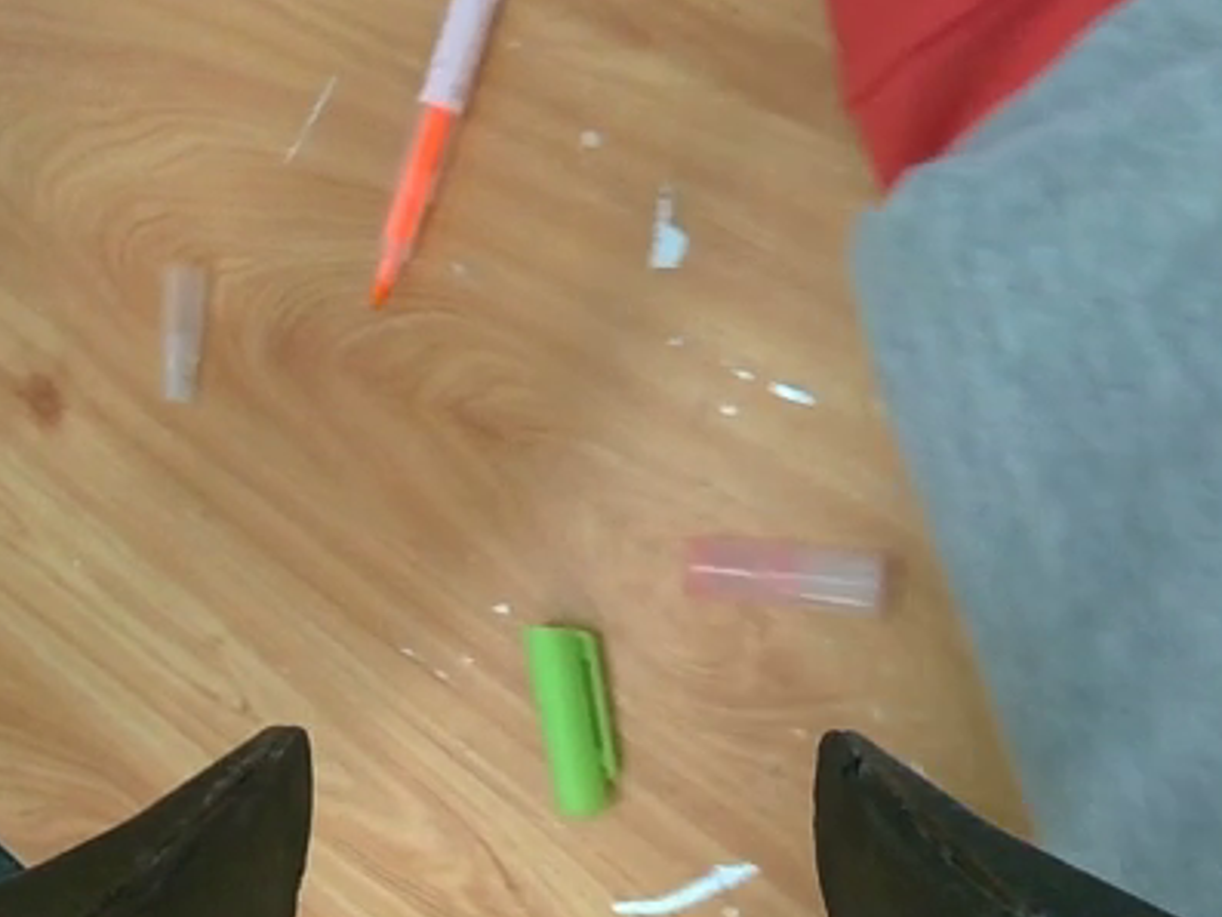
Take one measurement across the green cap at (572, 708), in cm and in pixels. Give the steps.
Real size ≈ 4.0 cm
Endpoints: (560, 628), (589, 813)
Size in the image = √((589 − 560)² + (813 − 628)²) = 187 px
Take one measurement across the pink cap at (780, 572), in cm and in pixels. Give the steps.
Real size ≈ 3.8 cm
Endpoints: (689, 563), (881, 582)
Size in the image = √((881 − 689)² + (582 − 563)²) = 193 px
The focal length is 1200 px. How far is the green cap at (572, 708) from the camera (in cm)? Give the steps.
Distance = focal length × real size ÷ size in the image = 1200 × 4.0 ÷ 187 = 25.7 cm
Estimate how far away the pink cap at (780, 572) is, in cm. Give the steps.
Distance = focal length × real size ÷ size in the image = 1200 × 3.8 ÷ 193 = 23.6 cm
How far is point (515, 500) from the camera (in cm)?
26.5
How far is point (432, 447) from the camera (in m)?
0.27
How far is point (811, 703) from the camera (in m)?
0.24
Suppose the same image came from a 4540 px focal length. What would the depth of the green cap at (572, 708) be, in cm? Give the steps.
Distance = focal length × real size ÷ size in the image = 4540 × 4.0 ÷ 187 = 97.1 cm
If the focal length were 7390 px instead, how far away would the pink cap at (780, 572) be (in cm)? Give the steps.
Distance = focal length × real size ÷ size in the image = 7390 × 3.8 ÷ 193 = 145.5 cm
